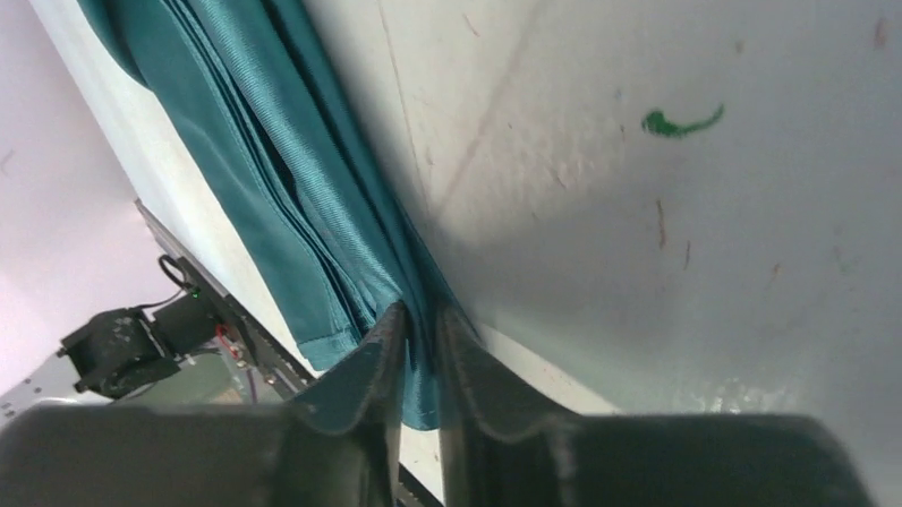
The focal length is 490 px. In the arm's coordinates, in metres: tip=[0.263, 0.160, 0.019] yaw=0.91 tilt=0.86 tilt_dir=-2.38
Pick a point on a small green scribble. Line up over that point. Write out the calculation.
Small green scribble: at (661, 126)
Where the gripper would land: (420, 311)
Gap right in the picture ≈ 0.045 m
Gap up in the picture ≈ 0.079 m
Picture right, in the arm's axes = (cos(yaw), sin(yaw)) = (cos(0.91), sin(0.91)) = (0.614, 0.790)
Picture up, in the arm's axes = (-sin(yaw), cos(yaw)) = (-0.790, 0.614)
Move = gap right × picture right + gap up × picture up = 0.045 × (0.614, 0.790) + 0.079 × (-0.790, 0.614) = (-0.035, 0.084) m
Target = tip + move = (0.263, 0.160) + (-0.035, 0.084) = (0.228, 0.244) m
Distance to move = √((-0.035)² + 0.084²) = 0.091 m
Lined up before moving (within 0.02 m)? 0.091 ≥ 0.02, so no
